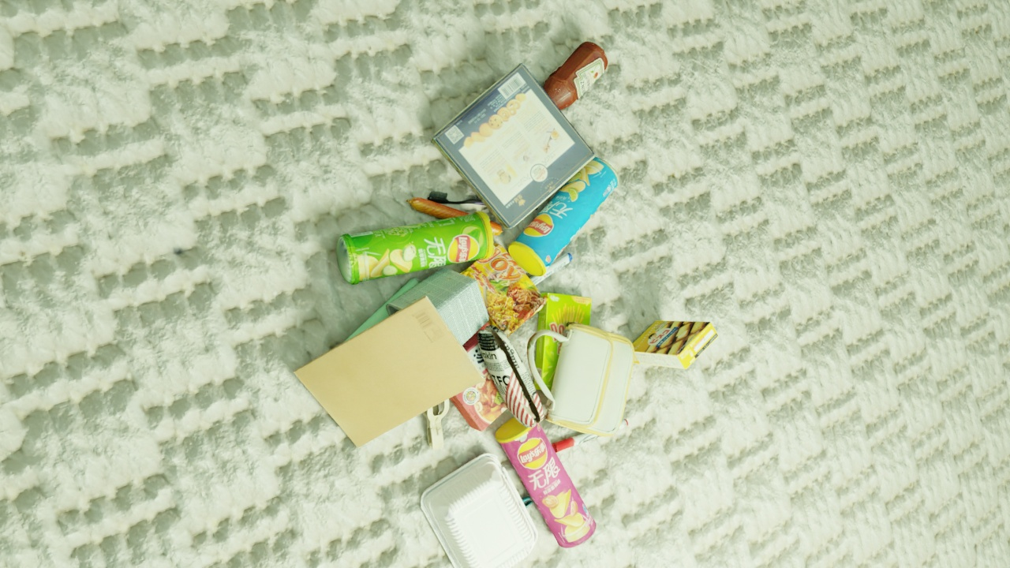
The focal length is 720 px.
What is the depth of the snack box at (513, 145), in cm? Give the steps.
Opposite edges: (474, 100), (553, 195)
Physical span across the line of sight ≈ 18.7 cm
Span in the image = √((553 − 474)² + (195 − 100)²) = 124 px
Distance from the camera = focal length × physical span / span in the image = 720 × 18.7 / 124 = 108.6 cm
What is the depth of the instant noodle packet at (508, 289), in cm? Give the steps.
Opposite edges: (477, 260), (526, 321)
Physical span across the line of sight ≈ 11.9 cm
Span in the image = √((526 − 477)² + (321 − 260)²) = 78 px
Distance from the camera = focal length × physical span / span in the image = 720 × 11.9 / 78 = 109.8 cm
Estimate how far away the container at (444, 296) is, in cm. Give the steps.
Opposite edges: (387, 304), (488, 320)
Physical span across the line of sight ≈ 14.6 cm
Span in the image = √((488 − 387)² + (320 − 304)²) = 102 px
Distance from the camera = focal length × physical span / span in the image = 720 × 14.6 / 102 = 103.1 cm
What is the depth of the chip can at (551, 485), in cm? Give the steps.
Opposite edges: (513, 425), (582, 543)
Physical span across the line of sight ≈ 21.2 cm
Span in the image = √((582 − 513)² + (543 − 425)²) = 137 px
Distance from the camera = focal length × physical span / span in the image = 720 × 21.2 / 137 = 111.4 cm
